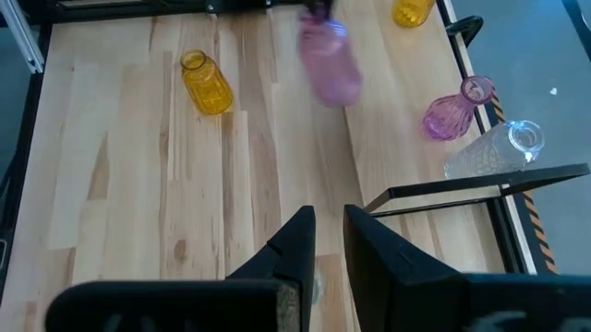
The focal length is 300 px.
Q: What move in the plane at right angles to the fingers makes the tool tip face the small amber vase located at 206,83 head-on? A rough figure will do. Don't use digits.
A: One hundred fifty-two millimetres left and fifteen millimetres up
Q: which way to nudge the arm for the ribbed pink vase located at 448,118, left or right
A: Right
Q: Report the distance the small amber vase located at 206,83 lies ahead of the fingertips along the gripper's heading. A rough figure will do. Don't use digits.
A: Three hundred fifty-eight millimetres
